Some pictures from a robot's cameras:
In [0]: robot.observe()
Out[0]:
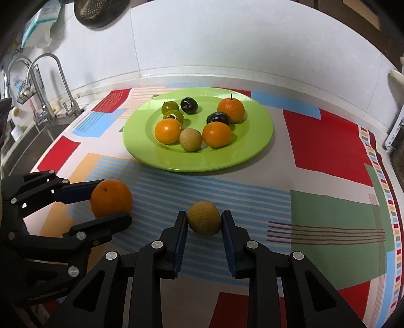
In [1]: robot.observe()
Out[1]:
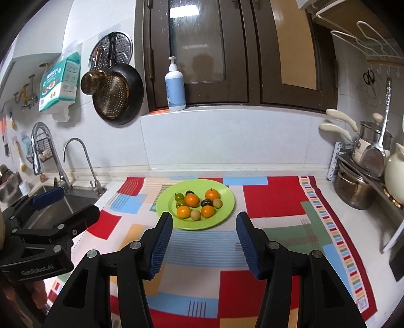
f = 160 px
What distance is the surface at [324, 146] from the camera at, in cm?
45.5 centimeters
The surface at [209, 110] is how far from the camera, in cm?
45.3 centimeters
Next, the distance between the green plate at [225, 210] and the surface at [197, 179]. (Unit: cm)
17.4 centimeters
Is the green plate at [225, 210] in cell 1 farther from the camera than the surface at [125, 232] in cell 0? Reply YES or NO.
YES
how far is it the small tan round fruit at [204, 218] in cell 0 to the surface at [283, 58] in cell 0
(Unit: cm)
32.4 centimeters
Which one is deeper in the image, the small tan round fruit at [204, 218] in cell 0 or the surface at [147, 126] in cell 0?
the surface at [147, 126] in cell 0
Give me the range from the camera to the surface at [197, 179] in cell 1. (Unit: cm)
52.8 centimeters
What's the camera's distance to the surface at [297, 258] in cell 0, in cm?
6.1 centimeters
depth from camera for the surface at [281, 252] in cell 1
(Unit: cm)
6.6 centimeters
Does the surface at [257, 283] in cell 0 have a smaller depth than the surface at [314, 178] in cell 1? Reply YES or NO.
YES
